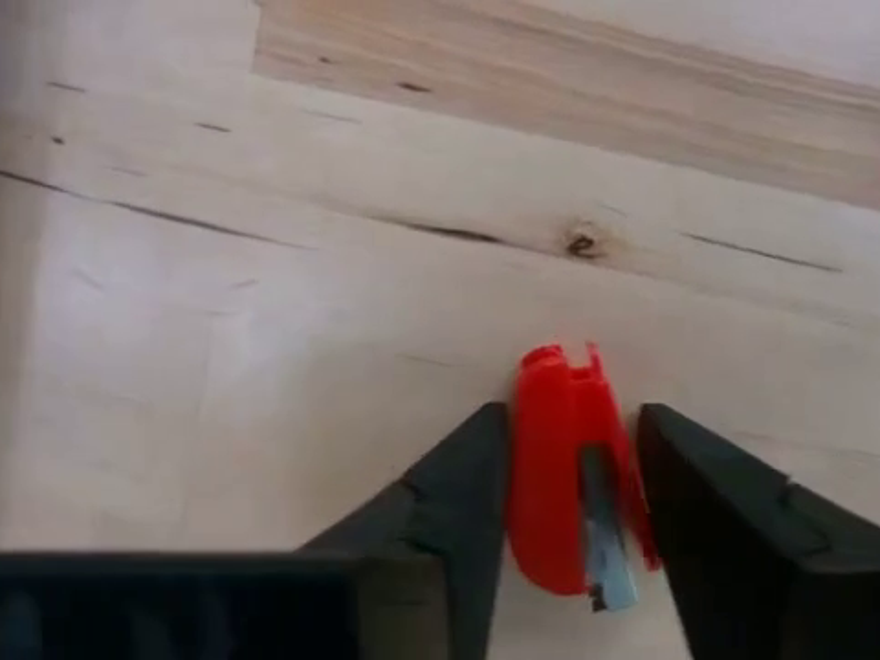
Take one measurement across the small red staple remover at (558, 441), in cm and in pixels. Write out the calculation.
True size ≈ 4.4 cm
Edge pixels: (536, 348), (598, 609)
Size in pixels = √((598 - 536)² + (609 - 348)²) = 268 px
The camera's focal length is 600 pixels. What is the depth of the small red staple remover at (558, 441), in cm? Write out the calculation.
Depth = focal length × true size / size in pixels = 600 × 4.4 / 268 = 9.9 cm
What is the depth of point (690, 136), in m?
0.10
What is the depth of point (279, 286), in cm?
10.8
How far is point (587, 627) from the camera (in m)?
0.11
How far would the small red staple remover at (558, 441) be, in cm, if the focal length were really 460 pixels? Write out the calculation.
Depth = focal length × true size / size in pixels = 460 × 4.4 / 268 = 7.6 cm
